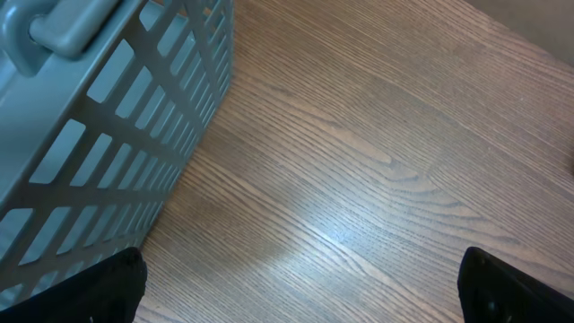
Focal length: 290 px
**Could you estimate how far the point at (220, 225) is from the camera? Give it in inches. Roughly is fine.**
The point at (220, 225) sits about 13in away.

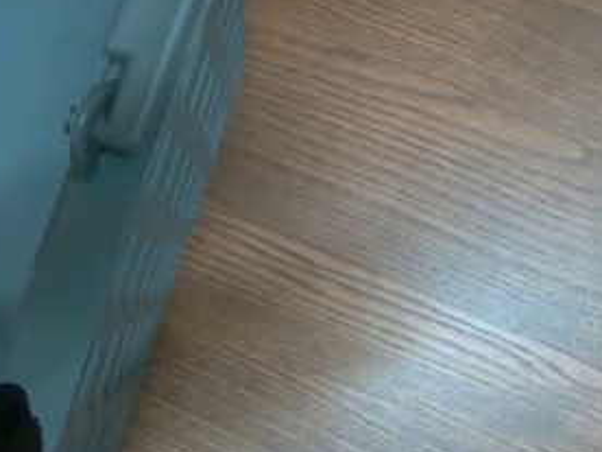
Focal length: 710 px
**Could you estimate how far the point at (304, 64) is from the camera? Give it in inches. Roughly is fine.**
The point at (304, 64) sits about 17in away.

